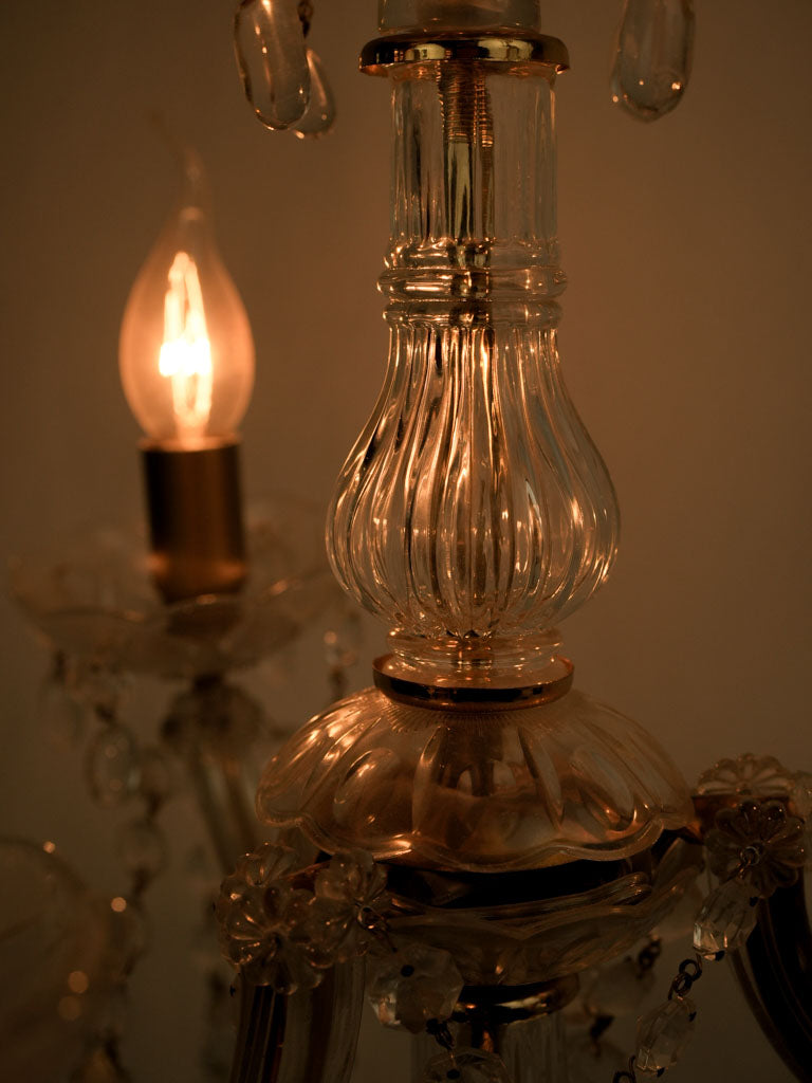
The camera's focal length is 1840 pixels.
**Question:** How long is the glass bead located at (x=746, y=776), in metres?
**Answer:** Approximately 0.024 m

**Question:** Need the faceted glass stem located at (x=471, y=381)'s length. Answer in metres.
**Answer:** Approximately 0.146 m

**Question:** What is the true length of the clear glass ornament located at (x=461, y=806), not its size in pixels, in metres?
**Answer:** Approximately 0.103 m

